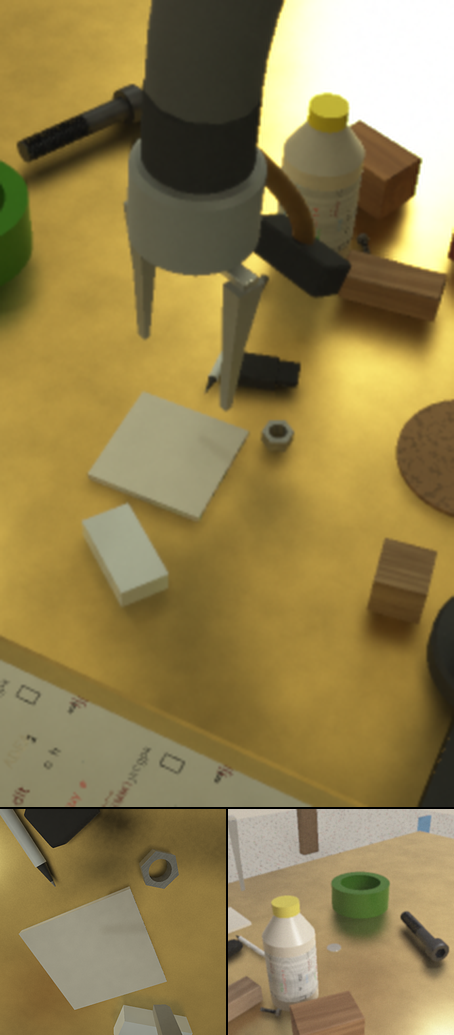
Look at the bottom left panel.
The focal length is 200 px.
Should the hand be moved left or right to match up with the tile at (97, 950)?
The lateral correction needed for the tile at (97, 950) is to the right.
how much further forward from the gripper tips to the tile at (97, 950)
The approach-axis offset between the TCP and the tile at (97, 950) is 6.0 centimeters.
